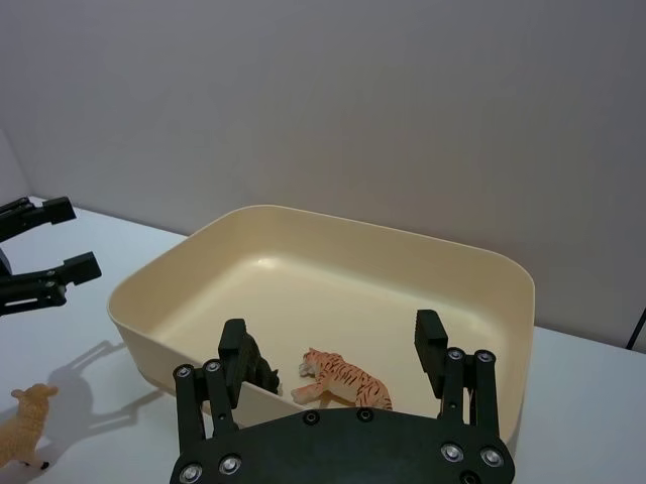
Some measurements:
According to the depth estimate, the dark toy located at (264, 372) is 0.36 m from the camera.
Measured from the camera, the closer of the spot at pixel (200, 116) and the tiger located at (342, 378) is the tiger located at (342, 378).
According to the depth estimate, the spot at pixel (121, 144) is 0.59 m from the camera.
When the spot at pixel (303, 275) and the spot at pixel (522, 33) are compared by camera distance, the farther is the spot at pixel (303, 275).
